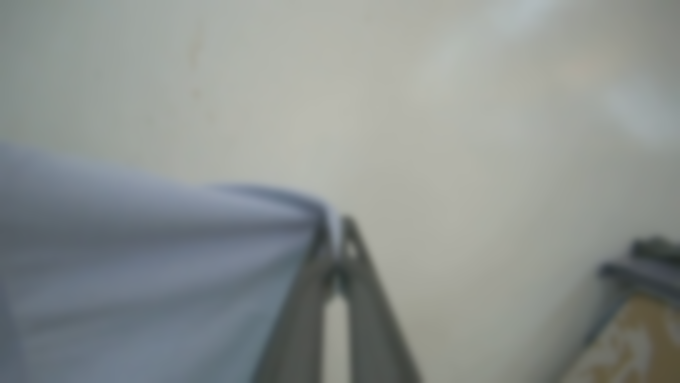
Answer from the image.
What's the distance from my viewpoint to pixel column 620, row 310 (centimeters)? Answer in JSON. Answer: {"result_cm": 54.4}
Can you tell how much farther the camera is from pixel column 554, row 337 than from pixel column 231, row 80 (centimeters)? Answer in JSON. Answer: {"result_cm": 12.9}
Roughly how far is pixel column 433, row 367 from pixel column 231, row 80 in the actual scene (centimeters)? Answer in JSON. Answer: {"result_cm": 76.3}
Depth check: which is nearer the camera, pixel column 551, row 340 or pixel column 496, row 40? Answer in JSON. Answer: {"result": "pixel column 496, row 40"}
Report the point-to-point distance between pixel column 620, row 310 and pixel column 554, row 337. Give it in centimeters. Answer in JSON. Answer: {"result_cm": 15.3}
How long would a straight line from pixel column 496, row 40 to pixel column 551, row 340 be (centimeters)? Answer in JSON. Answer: {"result_cm": 70.3}
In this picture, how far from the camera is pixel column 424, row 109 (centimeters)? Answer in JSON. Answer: {"result_cm": 50.6}
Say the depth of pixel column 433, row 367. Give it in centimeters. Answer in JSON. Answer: {"result_cm": 60.6}
